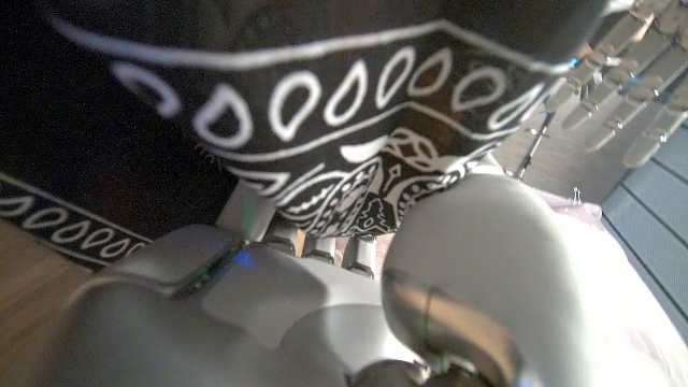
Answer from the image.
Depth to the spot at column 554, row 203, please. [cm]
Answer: 89.0
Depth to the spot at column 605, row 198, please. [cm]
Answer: 165.9
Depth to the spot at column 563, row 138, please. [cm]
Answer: 158.3
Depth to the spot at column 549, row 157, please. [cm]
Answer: 164.8
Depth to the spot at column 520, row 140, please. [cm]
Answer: 165.9
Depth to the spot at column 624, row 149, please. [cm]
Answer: 152.3
